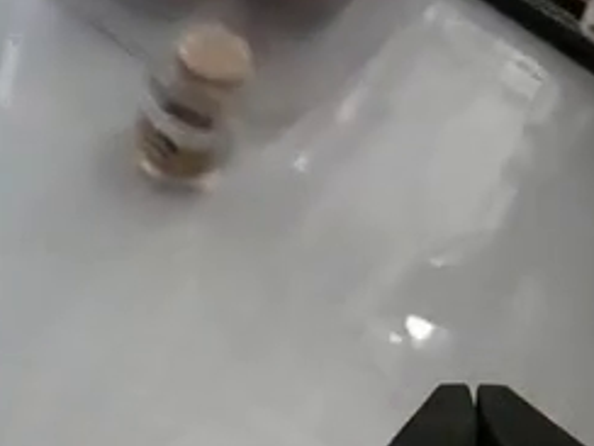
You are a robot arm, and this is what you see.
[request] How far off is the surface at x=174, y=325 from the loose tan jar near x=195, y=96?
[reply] 88 millimetres
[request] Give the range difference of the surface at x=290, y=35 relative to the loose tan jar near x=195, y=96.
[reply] 82 millimetres
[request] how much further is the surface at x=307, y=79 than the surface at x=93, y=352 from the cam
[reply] 142 millimetres
